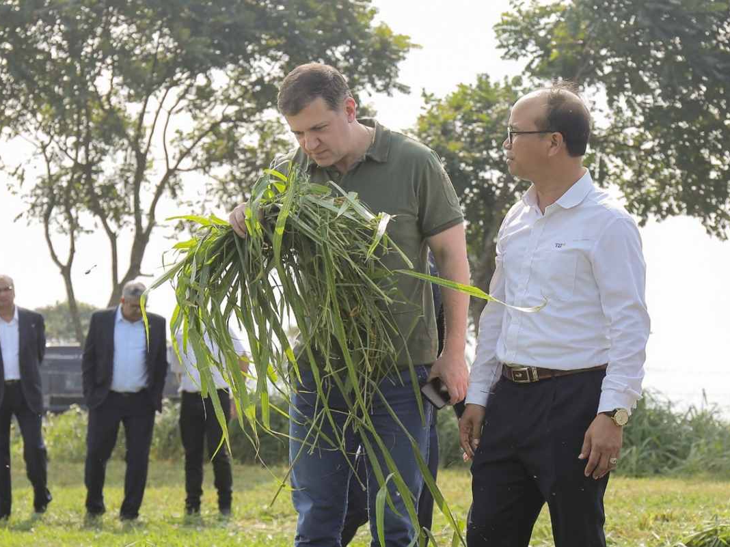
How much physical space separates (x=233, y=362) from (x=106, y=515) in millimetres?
6668

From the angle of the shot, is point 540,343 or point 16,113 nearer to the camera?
point 540,343

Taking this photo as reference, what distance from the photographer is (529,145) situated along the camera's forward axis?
10.9ft

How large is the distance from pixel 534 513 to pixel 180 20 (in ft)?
41.9

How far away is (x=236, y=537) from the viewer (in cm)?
712

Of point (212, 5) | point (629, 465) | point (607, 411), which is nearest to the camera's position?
point (607, 411)

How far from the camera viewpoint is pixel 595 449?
10.0 feet

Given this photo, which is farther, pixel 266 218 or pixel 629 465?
pixel 629 465

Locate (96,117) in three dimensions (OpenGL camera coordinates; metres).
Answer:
(-4.42, 2.56, -16.51)

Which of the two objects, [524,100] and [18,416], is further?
[18,416]

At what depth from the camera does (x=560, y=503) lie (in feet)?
10.4

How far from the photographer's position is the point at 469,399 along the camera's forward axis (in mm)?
3524

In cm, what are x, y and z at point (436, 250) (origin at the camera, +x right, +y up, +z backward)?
(25, 8, -351)

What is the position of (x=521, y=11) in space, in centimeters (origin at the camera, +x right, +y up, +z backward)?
(234, 394, -1510)

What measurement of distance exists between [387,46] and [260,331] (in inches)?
527

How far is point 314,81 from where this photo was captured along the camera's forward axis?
130 inches

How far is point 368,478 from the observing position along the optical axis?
136 inches

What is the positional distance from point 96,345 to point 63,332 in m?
52.5

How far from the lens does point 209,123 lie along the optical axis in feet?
56.5

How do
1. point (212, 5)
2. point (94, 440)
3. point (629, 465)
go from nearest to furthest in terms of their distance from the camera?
point (94, 440) < point (629, 465) < point (212, 5)

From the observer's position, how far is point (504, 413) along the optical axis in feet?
11.0

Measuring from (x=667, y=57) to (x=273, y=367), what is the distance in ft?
39.9

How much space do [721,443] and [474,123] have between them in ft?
19.0
